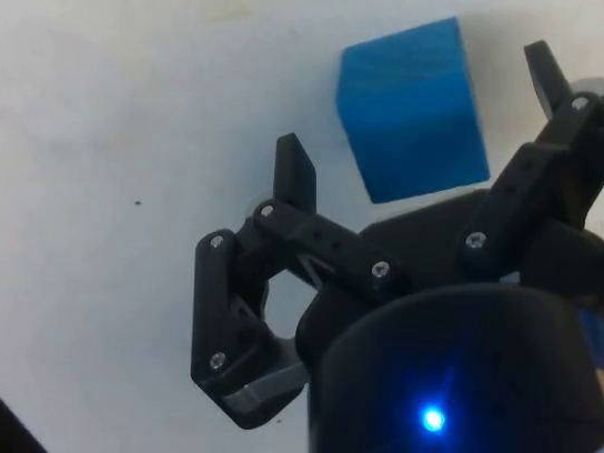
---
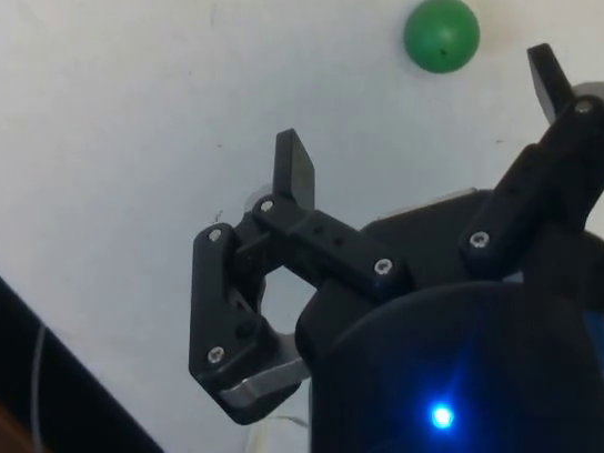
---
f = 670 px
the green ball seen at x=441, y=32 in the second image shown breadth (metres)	0.044
